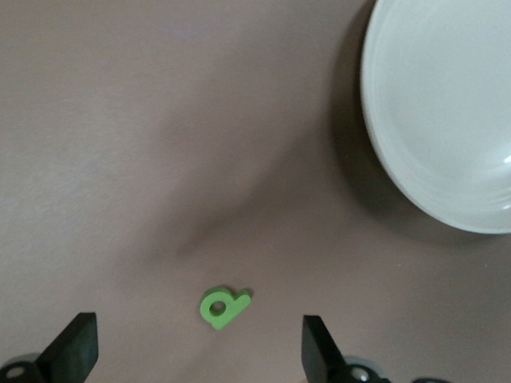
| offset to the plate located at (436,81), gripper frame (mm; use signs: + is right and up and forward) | (+148, +126, +73) |
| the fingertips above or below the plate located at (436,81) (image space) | below |
